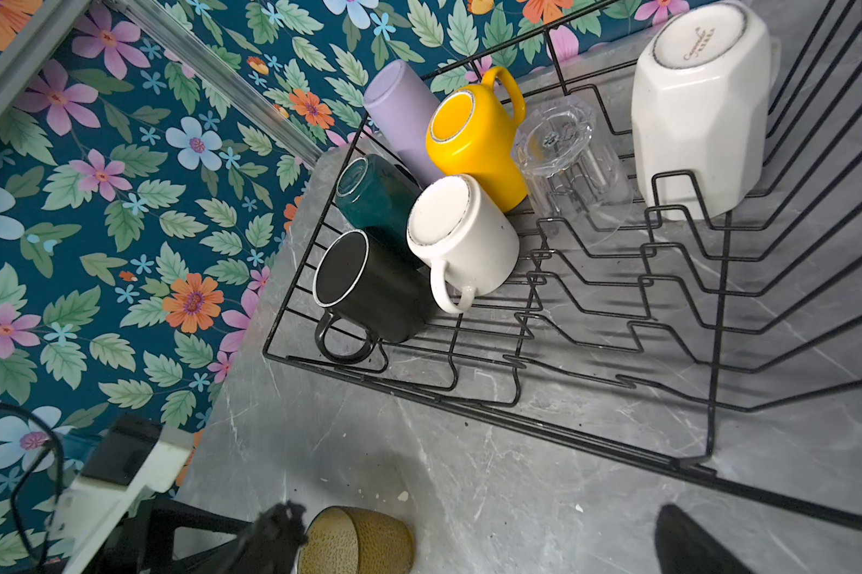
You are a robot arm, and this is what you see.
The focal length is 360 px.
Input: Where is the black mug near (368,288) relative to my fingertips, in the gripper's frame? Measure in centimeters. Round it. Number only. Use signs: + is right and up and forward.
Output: -9, -5, 25
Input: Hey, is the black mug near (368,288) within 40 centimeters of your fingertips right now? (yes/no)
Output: yes
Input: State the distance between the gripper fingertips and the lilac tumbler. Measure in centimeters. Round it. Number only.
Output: 38
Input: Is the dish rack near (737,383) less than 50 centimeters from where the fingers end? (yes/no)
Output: yes
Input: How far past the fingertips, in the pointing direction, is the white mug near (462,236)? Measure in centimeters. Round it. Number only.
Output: 24
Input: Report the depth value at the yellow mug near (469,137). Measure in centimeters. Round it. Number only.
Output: 32
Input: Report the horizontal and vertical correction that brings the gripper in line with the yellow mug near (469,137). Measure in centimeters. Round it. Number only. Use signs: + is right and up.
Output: 0, 7
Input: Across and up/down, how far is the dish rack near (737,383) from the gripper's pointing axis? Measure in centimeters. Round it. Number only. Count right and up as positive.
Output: 19, -7
